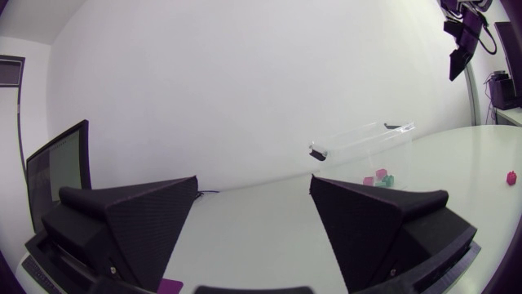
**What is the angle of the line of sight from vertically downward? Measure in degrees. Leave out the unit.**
82

